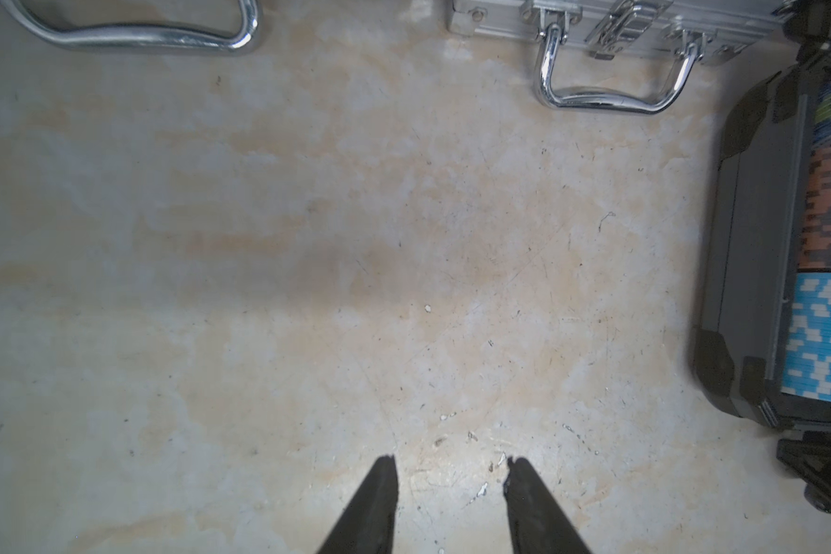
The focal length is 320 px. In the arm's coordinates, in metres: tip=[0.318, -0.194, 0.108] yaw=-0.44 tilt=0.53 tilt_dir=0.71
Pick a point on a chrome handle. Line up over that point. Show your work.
Chrome handle: at (123, 35)
Where the gripper would land: (399, 371)
Error right in the image ≈ -0.135 m
Error up in the image ≈ 0.162 m
Image right, in the arm's axes = (cos(yaw), sin(yaw)) = (cos(-0.44), sin(-0.44)) = (0.905, -0.426)
Image up, in the arm's axes = (-sin(yaw), cos(yaw)) = (0.426, 0.905)
Move = error right * image right + error up * image up = -0.135 * (0.905, -0.426) + 0.162 * (0.426, 0.905) = (-0.053, 0.204) m
New position = tip + move = (0.318, -0.194) + (-0.053, 0.204) = (0.265, 0.010) m
Length of the move = sqrt((-0.053)^2 + 0.204^2) = 0.211 m
Lined up before the move (within 0.02 m)? 0.211 >= 0.02, so no
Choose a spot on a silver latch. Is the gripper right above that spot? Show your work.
Silver latch: at (634, 11)
Where the gripper would land: (399, 371)
Error right in the image ≈ 0.123 m
Error up in the image ≈ 0.186 m
Image right, in the arm's axes = (cos(yaw), sin(yaw)) = (cos(-0.44), sin(-0.44)) = (0.905, -0.426)
Image up, in the arm's axes = (-sin(yaw), cos(yaw)) = (0.426, 0.905)
Move = error right * image right + error up * image up = 0.123 * (0.905, -0.426) + 0.186 * (0.426, 0.905) = (0.191, 0.116) m
New position = tip + move = (0.318, -0.194) + (0.191, 0.116) = (0.509, -0.078) m
Length of the move = sqrt(0.191^2 + 0.116^2) = 0.223 m
Lined up (within 0.02 m)? 0.223 >= 0.02, so no
